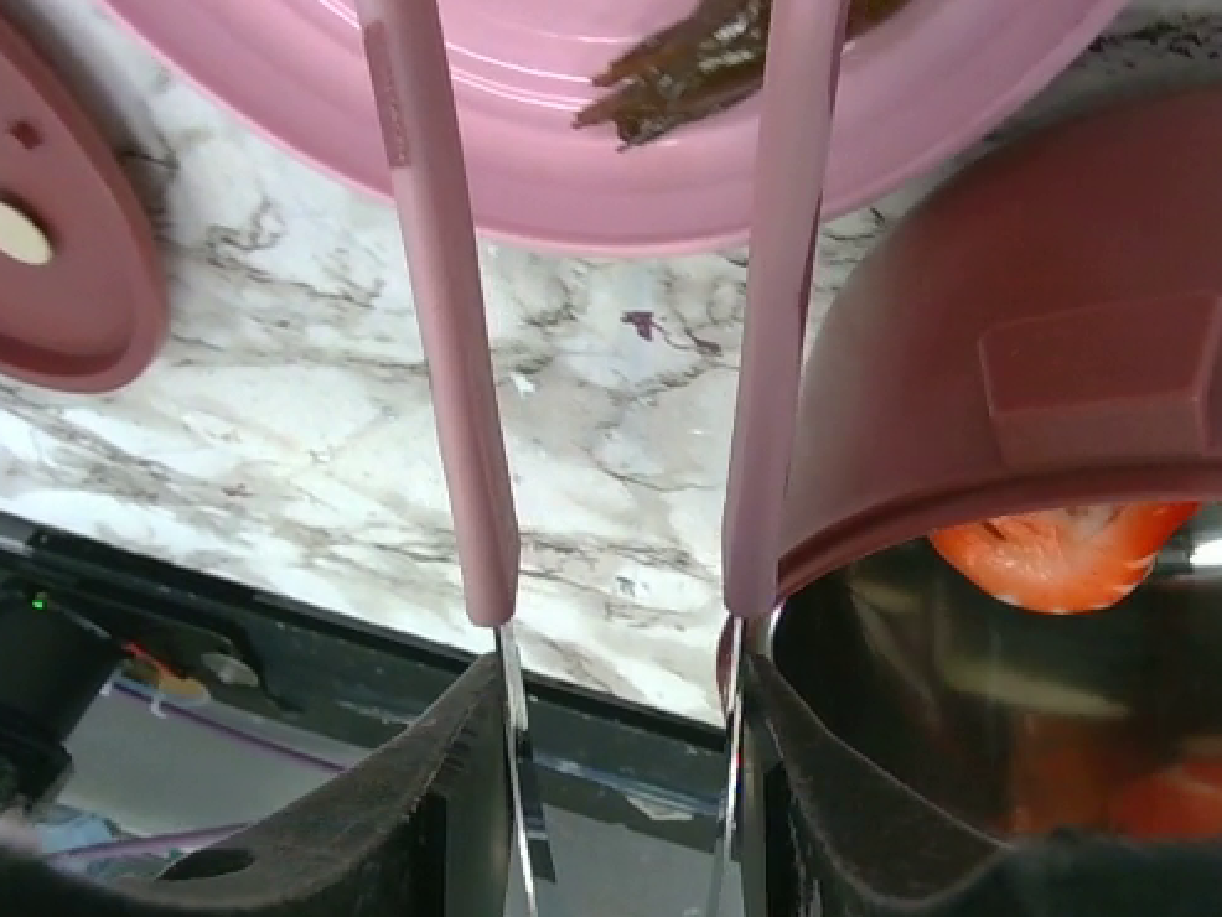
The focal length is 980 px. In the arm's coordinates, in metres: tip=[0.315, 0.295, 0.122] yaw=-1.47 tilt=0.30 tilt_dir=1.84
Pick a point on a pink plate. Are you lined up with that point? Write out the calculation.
Pink plate: at (251, 16)
Where the gripper would land: (785, 259)
Offset right in the image: about -0.101 m
Offset up in the image: about 0.049 m
Image right, in the arm's axes = (cos(yaw), sin(yaw)) = (cos(-1.47), sin(-1.47)) = (0.101, -0.995)
Image up, in the arm's axes = (-sin(yaw), cos(yaw)) = (0.995, 0.101)
Move = offset right * image right + offset up * image up = -0.101 * (0.101, -0.995) + 0.049 * (0.995, 0.101) = (0.039, 0.105) m
New position = tip + move = (0.315, 0.295) + (0.039, 0.105) = (0.354, 0.400) m
Length of the move = sqrt(0.039^2 + 0.105^2) = 0.112 m
Lined up (within 0.02 m)? 0.112 >= 0.02, so no
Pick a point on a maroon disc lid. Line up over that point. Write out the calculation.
Maroon disc lid: at (13, 249)
Where the gripper would land: (785, 259)
Offset right in the image: about -0.206 m
Offset up in the image: about -0.024 m
Image right, in the arm's axes = (cos(yaw), sin(yaw)) = (cos(-1.47), sin(-1.47)) = (0.101, -0.995)
Image up, in the arm's axes = (-sin(yaw), cos(yaw)) = (0.995, 0.101)
Move = offset right * image right + offset up * image up = -0.206 * (0.101, -0.995) + (-0.024) * (0.995, 0.101) = (-0.045, 0.203) m
New position = tip + move = (0.315, 0.295) + (-0.045, 0.203) = (0.270, 0.498) m
Length of the move = sqrt((-0.045)^2 + 0.203^2) = 0.208 m
Lined up before moving (within 0.02 m)? 0.208 >= 0.02, so no
